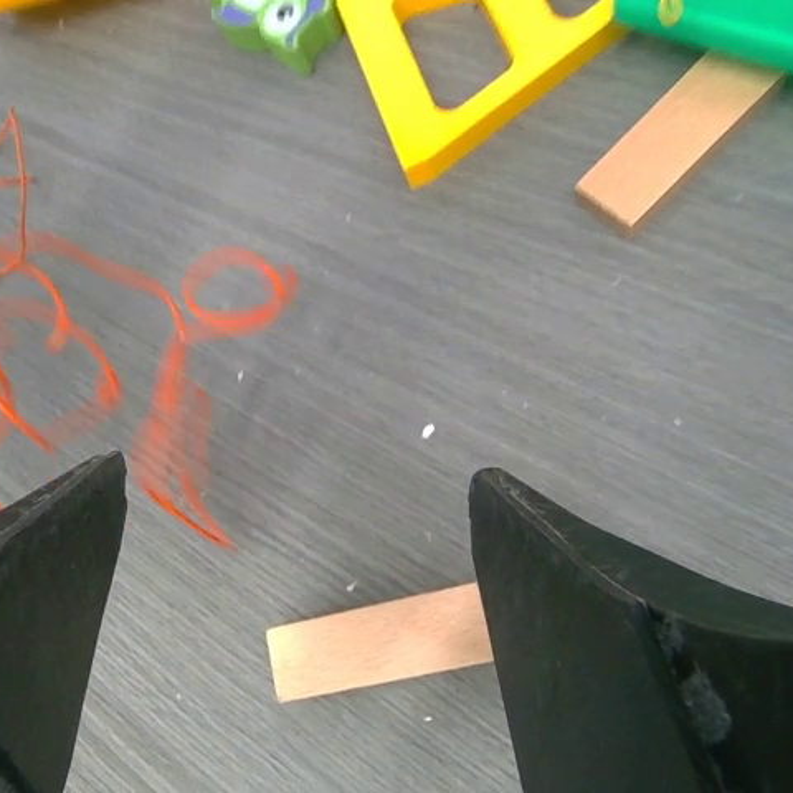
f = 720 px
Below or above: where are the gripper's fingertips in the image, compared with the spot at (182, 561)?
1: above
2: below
1
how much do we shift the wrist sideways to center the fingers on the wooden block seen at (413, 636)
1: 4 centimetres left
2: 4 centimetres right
2
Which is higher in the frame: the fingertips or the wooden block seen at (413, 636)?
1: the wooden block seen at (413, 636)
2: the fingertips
2
